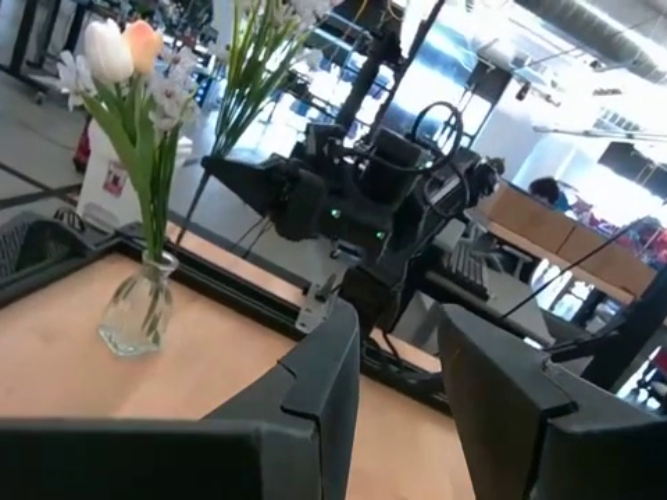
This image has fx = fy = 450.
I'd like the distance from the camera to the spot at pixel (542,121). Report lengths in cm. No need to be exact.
475 cm
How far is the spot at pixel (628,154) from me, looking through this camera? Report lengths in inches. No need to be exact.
171 in
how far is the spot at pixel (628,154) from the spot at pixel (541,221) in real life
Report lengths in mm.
3001 mm
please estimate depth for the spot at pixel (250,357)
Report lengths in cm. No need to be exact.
59 cm
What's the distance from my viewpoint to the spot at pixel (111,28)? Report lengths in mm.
378 mm
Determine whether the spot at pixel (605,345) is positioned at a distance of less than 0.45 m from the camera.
no
